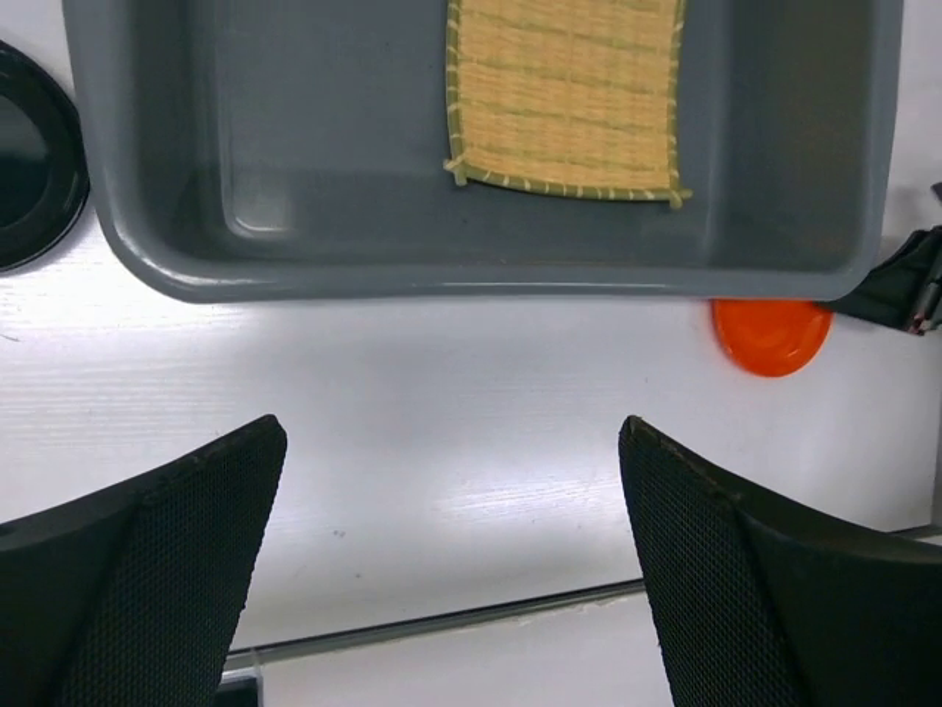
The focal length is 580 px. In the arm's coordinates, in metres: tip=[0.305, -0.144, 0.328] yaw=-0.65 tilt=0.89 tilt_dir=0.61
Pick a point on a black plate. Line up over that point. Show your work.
Black plate: at (30, 155)
Where the gripper would land: (320, 359)
Gap right in the image ≈ -0.181 m
Gap up in the image ≈ 0.134 m
Image right, in the arm's axes = (cos(yaw), sin(yaw)) = (cos(-0.65), sin(-0.65)) = (0.796, -0.605)
Image up, in the arm's axes = (-sin(yaw), cos(yaw)) = (0.605, 0.796)
Move = gap right · image right + gap up · image up = -0.181 · (0.796, -0.605) + 0.134 · (0.605, 0.796) = (-0.063, 0.216) m
Goal = tip + move = (0.305, -0.144) + (-0.063, 0.216) = (0.242, 0.072) m
Length of the move = √((-0.063)² + 0.216²) = 0.225 m
Lined up before moving (within 0.02 m)? 0.225 ≥ 0.02, so no
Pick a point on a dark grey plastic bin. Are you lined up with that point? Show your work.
Dark grey plastic bin: at (486, 273)
Where the gripper would land: (320, 359)
Gap right in the image ≈ 0.077 m
Gap up in the image ≈ 0.056 m
Image right, in the arm's axes = (cos(yaw), sin(yaw)) = (cos(-0.65), sin(-0.65)) = (0.796, -0.605)
Image up, in the arm's axes = (-sin(yaw), cos(yaw)) = (0.605, 0.796)
Move = gap right · image right + gap up · image up = 0.077 · (0.796, -0.605) + 0.056 · (0.605, 0.796) = (0.095, -0.002) m
Goal = tip + move = (0.305, -0.144) + (0.095, -0.002) = (0.400, -0.146) m
Length of the move = √(0.095² + (-0.002)²) = 0.095 m
Lined up (within 0.02 m)? 0.095 ≥ 0.02, so no
